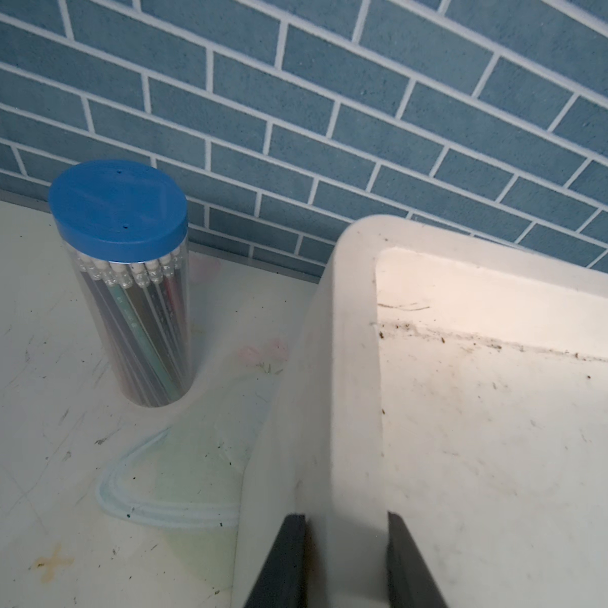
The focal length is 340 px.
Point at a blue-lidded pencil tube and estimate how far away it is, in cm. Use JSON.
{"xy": [117, 205], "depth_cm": 19.1}
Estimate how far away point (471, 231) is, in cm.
44.5
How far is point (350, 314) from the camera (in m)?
0.102
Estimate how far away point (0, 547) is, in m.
0.247
